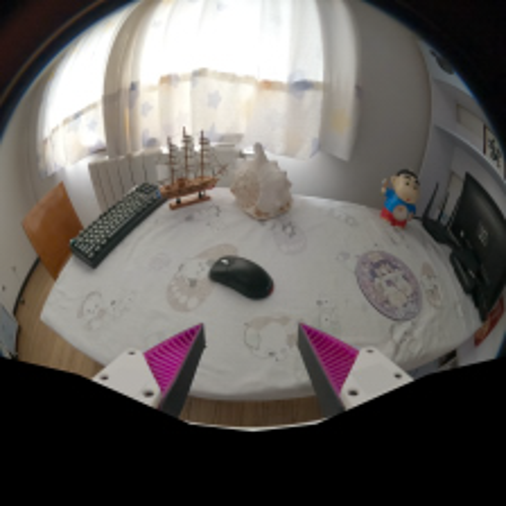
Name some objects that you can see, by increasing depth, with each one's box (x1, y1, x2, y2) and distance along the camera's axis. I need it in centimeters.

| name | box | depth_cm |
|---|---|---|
| black computer mouse | [210, 255, 273, 300] | 36.1 |
| round purple mouse pad | [355, 251, 422, 321] | 39.5 |
| black keyboard | [70, 183, 167, 269] | 41.7 |
| large white seashell | [230, 145, 291, 219] | 50.6 |
| wooden model ship | [160, 129, 226, 210] | 50.8 |
| cartoon boy figurine | [382, 169, 420, 228] | 52.5 |
| white radiator | [88, 145, 239, 212] | 77.0 |

